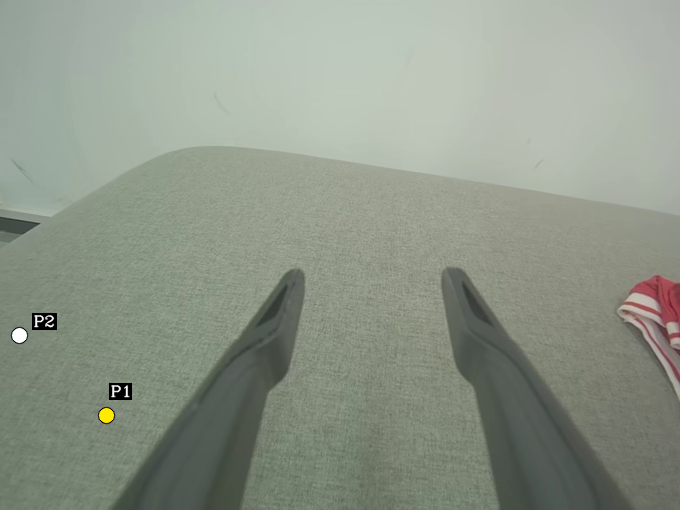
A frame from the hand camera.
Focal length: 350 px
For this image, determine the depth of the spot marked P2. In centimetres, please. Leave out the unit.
20.9

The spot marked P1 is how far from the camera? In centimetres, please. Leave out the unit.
17.3

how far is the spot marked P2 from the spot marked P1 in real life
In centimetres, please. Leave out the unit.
8.9

